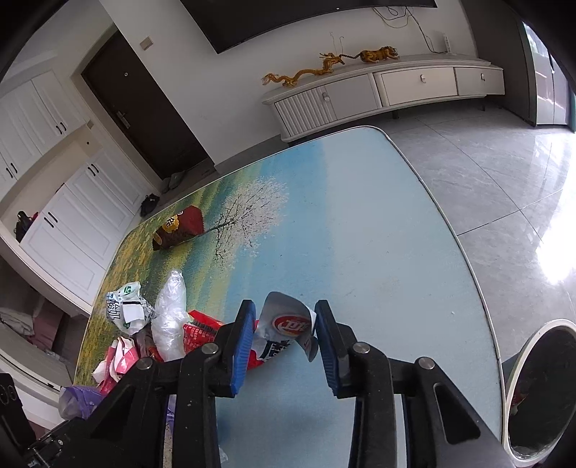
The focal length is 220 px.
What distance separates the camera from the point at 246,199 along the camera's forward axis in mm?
269

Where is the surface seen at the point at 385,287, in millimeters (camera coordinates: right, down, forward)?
(65, 24, 131)

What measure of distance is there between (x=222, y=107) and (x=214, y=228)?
4.606ft

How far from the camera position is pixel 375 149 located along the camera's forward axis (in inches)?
8.72

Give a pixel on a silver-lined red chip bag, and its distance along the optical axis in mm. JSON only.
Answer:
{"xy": [288, 324], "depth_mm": 110}

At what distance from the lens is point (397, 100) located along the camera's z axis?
964 millimetres

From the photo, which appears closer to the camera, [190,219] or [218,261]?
[218,261]

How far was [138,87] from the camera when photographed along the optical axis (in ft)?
4.547

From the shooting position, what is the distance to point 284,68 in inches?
40.24

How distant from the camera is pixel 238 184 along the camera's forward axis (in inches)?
12.00

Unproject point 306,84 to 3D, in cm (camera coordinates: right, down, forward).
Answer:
(11.6, -88.0, 92.9)

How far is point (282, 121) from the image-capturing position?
109.3 cm

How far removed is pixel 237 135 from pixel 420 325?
5.358 ft

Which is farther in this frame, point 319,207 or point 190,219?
point 190,219

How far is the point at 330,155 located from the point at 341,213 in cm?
10.6

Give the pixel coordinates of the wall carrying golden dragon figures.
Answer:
(299, 50)

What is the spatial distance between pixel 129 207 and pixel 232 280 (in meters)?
2.405

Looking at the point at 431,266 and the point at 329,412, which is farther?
the point at 431,266

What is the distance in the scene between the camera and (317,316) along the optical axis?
0.345 ft
